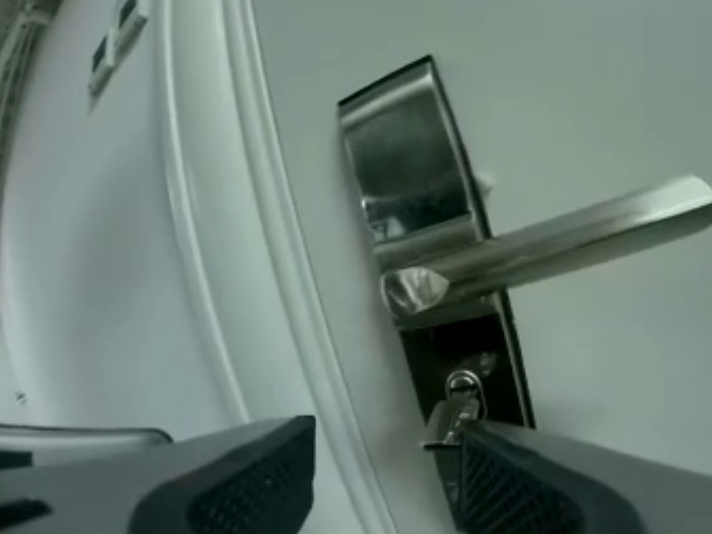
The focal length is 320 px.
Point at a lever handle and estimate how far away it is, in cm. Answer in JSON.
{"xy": [638, 221], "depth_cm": 8.9}
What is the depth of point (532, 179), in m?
0.160
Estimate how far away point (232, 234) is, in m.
0.240
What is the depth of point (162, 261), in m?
0.317
